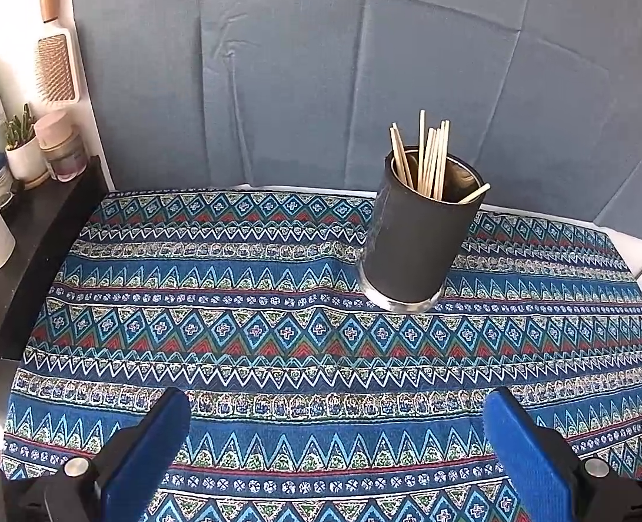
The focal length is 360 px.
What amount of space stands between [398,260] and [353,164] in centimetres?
21.1

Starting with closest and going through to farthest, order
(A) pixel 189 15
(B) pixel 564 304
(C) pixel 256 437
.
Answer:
(C) pixel 256 437, (A) pixel 189 15, (B) pixel 564 304

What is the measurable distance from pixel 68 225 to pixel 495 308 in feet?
1.99

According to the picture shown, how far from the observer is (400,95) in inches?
17.16

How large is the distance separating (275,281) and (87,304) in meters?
0.24

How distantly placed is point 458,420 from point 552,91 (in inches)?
18.28

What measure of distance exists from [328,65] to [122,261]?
0.37 metres

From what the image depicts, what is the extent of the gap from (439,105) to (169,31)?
0.37m

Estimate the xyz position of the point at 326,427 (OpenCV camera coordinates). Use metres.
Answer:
(0.005, 0.158, 0.319)

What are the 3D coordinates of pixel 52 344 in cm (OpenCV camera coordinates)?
(-32.4, 9.2, 33.7)

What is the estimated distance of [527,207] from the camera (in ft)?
1.89

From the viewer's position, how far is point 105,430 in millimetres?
285

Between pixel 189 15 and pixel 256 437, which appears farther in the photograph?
pixel 189 15

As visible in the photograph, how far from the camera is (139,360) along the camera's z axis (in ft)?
1.12

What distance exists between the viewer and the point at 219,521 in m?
0.24

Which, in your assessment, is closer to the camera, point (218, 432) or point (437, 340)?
point (218, 432)

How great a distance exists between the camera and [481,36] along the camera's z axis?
14.24 inches

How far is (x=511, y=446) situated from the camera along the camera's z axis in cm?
8.2

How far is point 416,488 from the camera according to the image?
0.28 metres

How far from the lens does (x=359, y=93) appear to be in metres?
0.44

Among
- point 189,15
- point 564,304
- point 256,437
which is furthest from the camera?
point 564,304

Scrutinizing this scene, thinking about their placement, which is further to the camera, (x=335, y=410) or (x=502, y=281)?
(x=502, y=281)

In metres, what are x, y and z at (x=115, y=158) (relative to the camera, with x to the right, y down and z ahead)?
(-0.329, -0.169, 0.496)
